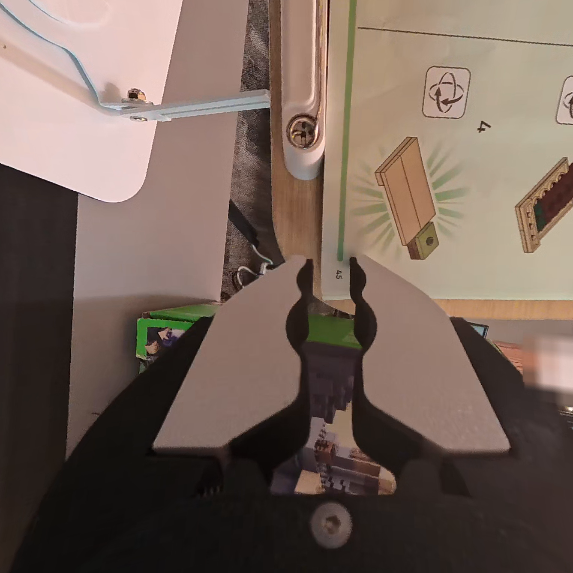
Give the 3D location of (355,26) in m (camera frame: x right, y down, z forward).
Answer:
(0.023, -0.085, 0.109)

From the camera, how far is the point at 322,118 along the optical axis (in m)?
0.117

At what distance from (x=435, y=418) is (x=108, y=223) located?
9.82 inches

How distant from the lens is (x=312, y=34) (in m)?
0.107

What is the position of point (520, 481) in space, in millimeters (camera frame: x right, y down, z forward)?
(40, 33, 54)

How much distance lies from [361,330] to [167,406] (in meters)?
0.057

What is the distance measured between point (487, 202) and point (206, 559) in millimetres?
140

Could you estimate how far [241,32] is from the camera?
34.4 centimetres

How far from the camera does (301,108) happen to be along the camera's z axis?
0.374ft

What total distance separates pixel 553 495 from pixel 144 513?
6.6cm

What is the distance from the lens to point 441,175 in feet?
0.411

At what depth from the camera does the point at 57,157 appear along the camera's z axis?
21.8cm

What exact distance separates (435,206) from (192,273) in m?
0.248

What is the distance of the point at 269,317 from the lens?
9.6 centimetres

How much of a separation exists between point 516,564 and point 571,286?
0.464ft

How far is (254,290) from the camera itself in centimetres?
10.8

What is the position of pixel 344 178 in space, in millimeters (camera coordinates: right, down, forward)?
(23, -41, 127)

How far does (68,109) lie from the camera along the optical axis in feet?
0.717
